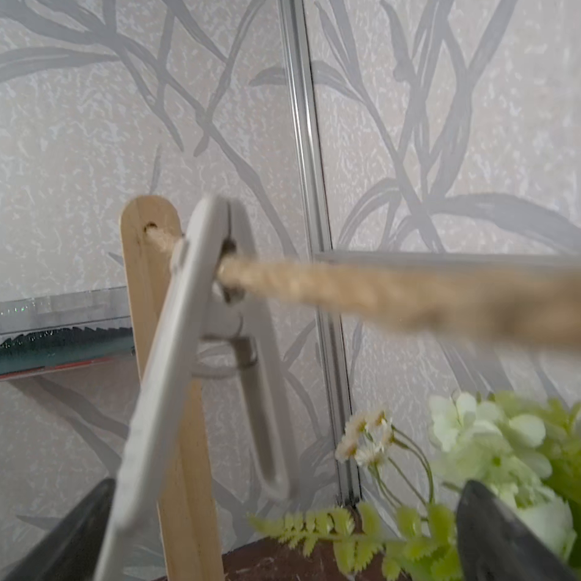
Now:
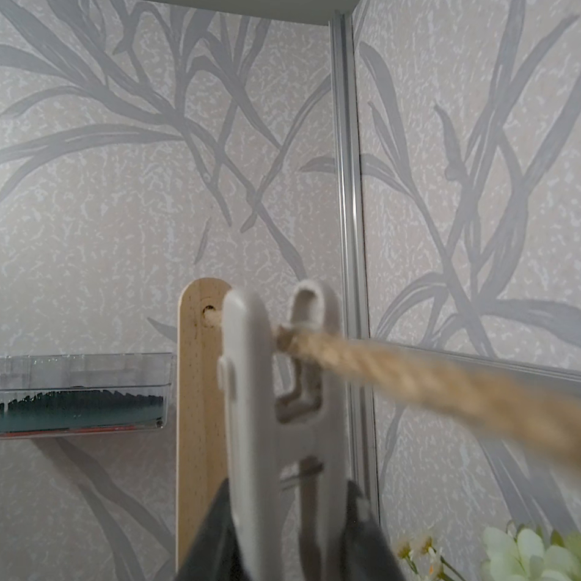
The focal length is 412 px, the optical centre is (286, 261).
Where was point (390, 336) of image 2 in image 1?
[350, 245]
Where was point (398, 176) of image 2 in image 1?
[348, 82]
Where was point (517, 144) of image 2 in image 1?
[461, 36]
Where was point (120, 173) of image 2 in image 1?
[55, 102]
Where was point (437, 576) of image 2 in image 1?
[389, 441]
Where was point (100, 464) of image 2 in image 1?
[83, 396]
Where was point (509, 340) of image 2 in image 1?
[457, 235]
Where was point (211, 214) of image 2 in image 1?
[160, 140]
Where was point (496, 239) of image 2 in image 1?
[443, 138]
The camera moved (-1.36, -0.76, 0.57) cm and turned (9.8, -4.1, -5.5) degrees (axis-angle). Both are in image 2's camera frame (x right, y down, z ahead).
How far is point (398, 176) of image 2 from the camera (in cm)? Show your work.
In image 1: (348, 82)
Lens distortion: small, but non-square pixels can throw off triangulation
Depth by eye ≈ 60.0 cm
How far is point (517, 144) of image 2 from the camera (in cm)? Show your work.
In image 1: (461, 36)
Lens distortion: small, but non-square pixels can throw off triangulation
Depth by eye ≈ 39.4 cm
